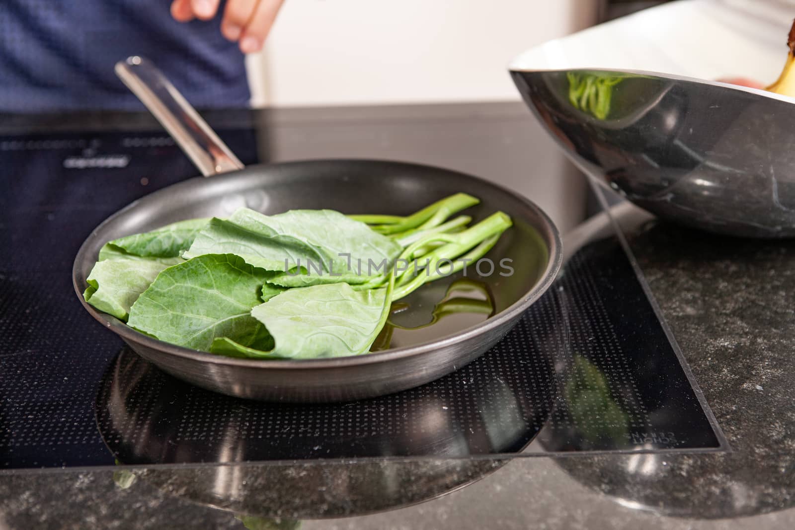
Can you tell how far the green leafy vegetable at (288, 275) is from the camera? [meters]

0.670 m

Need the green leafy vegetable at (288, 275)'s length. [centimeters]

25.8 cm

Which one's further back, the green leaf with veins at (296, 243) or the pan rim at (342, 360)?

the green leaf with veins

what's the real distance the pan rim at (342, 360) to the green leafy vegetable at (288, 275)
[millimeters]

112 mm

